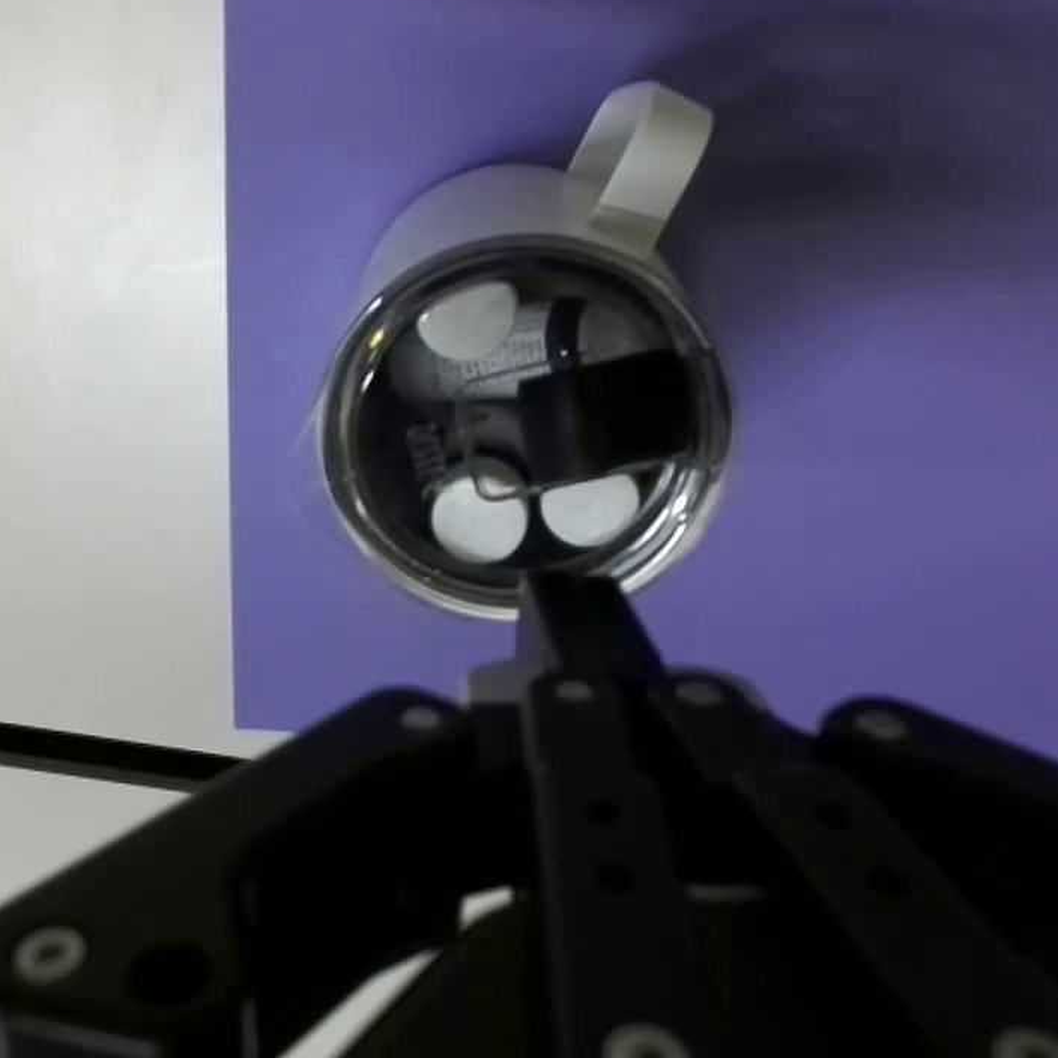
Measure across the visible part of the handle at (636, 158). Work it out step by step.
Real span ~ 3.0 cm
Opposite edges: (600, 229), (672, 90)
Span in pixels = sqrt((672 - 600)**2 + (229 - 90)**2) = 157 px
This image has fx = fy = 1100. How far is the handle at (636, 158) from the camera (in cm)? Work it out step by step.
Distance from the camera = focal length * real span / span in pixels = 1100 * 3.0 / 157 = 21.0 cm
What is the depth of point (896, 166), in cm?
29.0
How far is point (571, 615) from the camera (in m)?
0.150
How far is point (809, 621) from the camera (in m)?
0.354
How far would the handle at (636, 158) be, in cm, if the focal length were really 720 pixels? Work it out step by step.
Distance from the camera = focal length * real span / span in pixels = 720 * 3.0 / 157 = 13.8 cm
